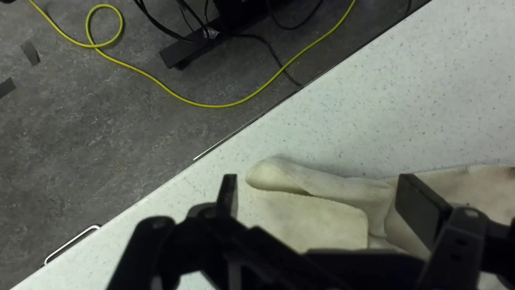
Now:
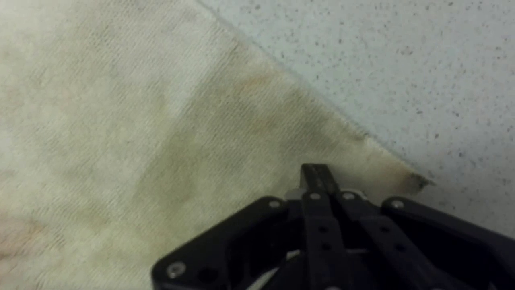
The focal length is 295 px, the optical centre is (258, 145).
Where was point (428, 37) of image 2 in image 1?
[414, 155]
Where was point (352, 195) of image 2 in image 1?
on the gripper
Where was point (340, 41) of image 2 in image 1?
[363, 173]
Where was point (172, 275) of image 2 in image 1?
on the gripper
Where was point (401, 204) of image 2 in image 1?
on the gripper
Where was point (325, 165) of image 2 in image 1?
on the gripper
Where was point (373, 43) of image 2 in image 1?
[382, 169]
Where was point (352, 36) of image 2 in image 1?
[369, 168]
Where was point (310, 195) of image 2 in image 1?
on the gripper
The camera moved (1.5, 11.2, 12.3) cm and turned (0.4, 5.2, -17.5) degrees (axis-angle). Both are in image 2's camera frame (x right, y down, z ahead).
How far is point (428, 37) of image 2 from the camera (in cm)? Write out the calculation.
Same point in image 1: (414, 155)
Lens distortion: small
Without the rotation = (414, 155) rotated by (-0.4, -5.2, 17.5) degrees = (372, 197)
Parallax in y = 197 - 37 = 160 px
Pixels from centre = 197 - 145 = 52 px
Depth = (focal length · move down - pixels from centre · move ahead) / parallax = (295 · 11.2 - 52 · 12.3) / 160 = (3304 - 639.6) / 160 = 2664.4 / 160 = 16.7 cm
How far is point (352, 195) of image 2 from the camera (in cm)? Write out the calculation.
Same point in image 1: it moves with the camera, so can't triangulate
Estimated depth ≈ 12.8 cm
